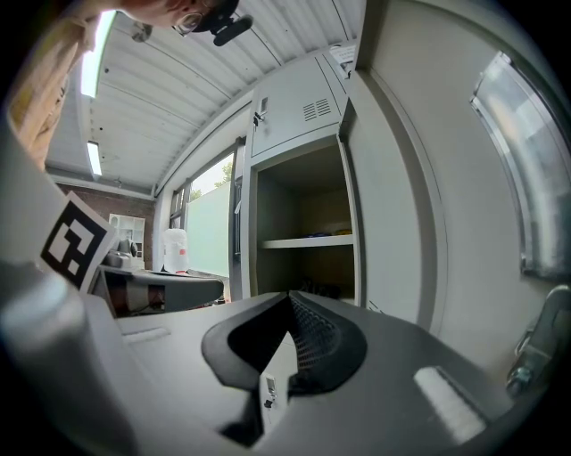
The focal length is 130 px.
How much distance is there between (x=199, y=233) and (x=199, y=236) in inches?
1.62

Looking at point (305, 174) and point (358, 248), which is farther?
point (305, 174)

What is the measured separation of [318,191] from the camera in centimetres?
59.6

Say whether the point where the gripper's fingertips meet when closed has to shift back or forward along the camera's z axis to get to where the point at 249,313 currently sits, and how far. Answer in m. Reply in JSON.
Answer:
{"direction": "back", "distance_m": 0.036}

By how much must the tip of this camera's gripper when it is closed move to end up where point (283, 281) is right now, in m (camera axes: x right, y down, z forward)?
(-0.007, 0.144, 0.343)

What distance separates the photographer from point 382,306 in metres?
0.132

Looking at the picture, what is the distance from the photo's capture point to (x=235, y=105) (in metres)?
1.139

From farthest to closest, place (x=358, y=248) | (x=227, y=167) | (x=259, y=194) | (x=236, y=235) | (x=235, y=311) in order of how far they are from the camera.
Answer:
(x=227, y=167) → (x=236, y=235) → (x=259, y=194) → (x=358, y=248) → (x=235, y=311)

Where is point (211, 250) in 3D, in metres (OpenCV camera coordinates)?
(-1.013, 0.334, 1.636)

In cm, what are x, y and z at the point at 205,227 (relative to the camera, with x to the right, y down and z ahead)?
(-116.6, 2.7, 175.5)

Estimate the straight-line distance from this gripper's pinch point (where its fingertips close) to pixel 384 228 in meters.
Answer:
0.131

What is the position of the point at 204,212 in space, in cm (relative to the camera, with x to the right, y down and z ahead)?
(-121.9, -19.6, 180.6)

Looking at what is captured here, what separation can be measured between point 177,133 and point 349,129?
250.1 cm

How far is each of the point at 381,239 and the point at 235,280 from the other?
1.390 m

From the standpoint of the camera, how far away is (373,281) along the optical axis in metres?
0.170

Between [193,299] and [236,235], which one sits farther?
[236,235]

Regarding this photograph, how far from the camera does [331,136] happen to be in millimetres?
241

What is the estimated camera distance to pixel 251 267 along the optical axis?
31.8 centimetres

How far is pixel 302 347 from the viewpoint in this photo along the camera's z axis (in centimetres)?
8.0

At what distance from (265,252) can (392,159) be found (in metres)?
0.354

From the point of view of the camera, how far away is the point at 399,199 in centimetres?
9.5

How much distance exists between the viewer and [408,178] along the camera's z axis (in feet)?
0.256

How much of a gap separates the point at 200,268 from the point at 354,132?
2.284 metres

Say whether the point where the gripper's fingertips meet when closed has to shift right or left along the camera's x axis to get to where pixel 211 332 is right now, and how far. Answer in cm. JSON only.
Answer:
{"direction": "left", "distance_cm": 2.8}

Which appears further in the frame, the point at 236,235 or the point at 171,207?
the point at 171,207

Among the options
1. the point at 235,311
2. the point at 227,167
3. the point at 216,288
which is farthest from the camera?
the point at 227,167

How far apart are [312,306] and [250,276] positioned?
10.44 inches
